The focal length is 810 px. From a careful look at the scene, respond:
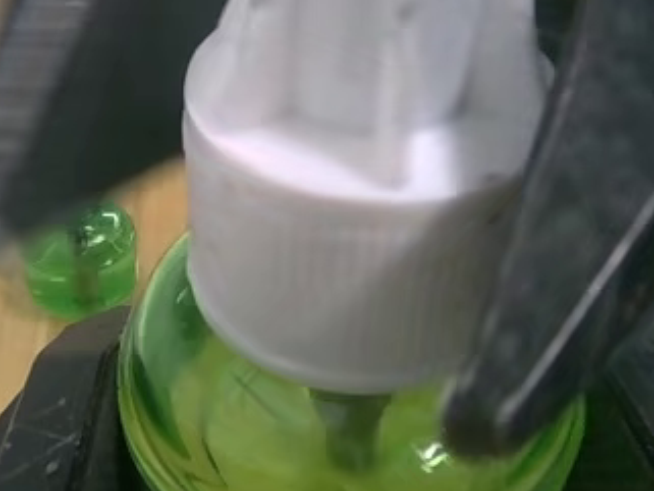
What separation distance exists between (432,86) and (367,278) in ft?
0.042

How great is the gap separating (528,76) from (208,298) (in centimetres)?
2.7

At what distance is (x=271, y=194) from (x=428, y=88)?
12 millimetres

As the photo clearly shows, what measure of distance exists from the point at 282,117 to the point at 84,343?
0.112 feet

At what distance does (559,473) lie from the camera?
0.070 meters

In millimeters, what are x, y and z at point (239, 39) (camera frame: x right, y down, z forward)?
(-6, -14, 53)

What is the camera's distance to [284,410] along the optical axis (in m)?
0.061

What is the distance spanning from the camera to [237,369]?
0.062 m

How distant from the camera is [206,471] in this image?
6.3cm

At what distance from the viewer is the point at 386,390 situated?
2.27 inches

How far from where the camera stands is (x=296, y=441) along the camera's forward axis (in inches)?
2.41

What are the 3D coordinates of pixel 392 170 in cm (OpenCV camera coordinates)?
(0.4, -0.5, 5.1)

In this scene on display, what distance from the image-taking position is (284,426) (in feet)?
0.200

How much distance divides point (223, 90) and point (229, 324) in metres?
0.017

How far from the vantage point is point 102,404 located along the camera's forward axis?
68mm

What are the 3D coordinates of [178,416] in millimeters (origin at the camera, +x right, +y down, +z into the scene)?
(-12, 14, 65)

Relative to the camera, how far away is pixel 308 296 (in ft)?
0.175

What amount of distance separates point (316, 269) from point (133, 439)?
0.089 feet
